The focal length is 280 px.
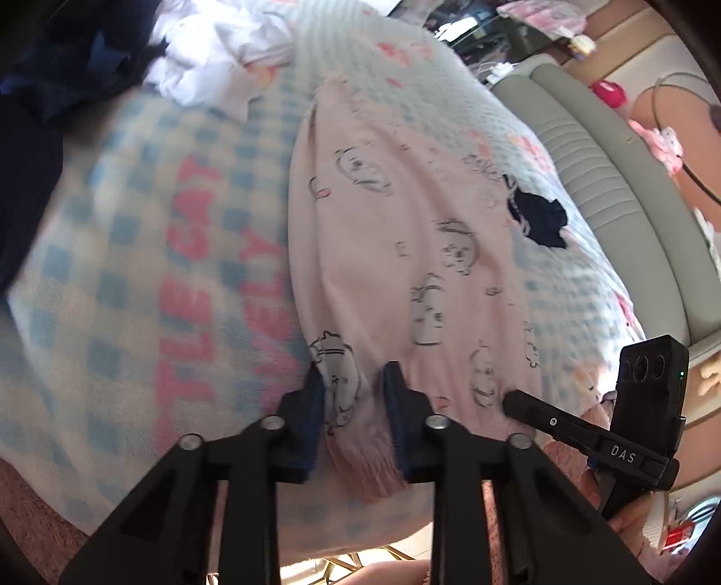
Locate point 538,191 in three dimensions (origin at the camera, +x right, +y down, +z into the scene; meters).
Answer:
(0.444, -0.256, 0.521)

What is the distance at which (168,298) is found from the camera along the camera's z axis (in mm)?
95

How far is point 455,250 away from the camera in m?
0.19

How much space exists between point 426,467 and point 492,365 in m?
0.12

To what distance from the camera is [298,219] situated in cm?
13.9

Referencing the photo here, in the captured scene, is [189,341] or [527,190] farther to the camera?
[527,190]

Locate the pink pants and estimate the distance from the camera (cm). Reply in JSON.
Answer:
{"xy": [406, 252], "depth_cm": 15.9}

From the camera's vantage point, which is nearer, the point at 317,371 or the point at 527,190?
the point at 317,371

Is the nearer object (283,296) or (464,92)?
(283,296)

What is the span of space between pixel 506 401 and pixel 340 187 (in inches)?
6.80

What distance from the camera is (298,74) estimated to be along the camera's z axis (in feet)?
0.77

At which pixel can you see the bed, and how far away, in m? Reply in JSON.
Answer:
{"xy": [135, 270], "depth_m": 0.088}

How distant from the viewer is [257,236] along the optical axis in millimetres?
129

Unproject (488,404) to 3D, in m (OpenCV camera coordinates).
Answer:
(0.086, 0.068, 0.153)

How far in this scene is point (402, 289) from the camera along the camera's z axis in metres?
0.15

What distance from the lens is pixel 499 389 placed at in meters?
0.16

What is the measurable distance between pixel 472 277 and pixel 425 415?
13.2 centimetres

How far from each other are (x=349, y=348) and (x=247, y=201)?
91mm

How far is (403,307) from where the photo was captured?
14.4 centimetres
